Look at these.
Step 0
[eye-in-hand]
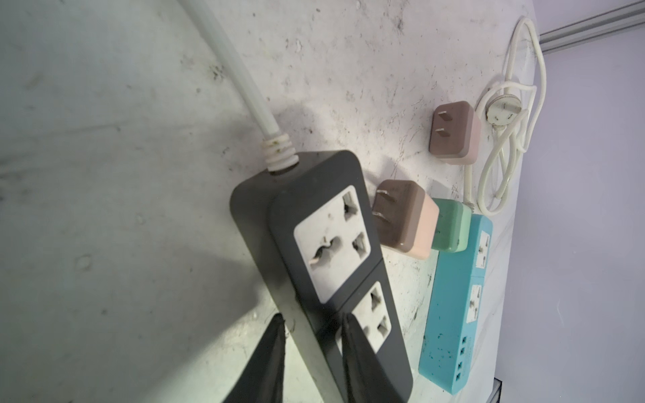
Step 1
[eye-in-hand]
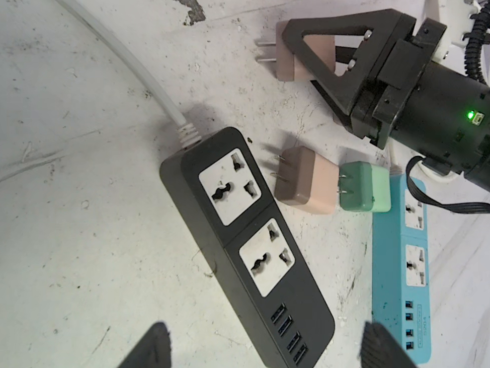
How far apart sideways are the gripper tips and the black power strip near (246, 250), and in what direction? 1.4 cm left
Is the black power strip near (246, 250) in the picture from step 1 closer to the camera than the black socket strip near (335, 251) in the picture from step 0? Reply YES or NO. NO
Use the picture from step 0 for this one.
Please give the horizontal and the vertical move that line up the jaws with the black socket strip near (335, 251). 0.8 cm right; 2.8 cm up
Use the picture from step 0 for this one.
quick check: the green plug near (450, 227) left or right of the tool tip right
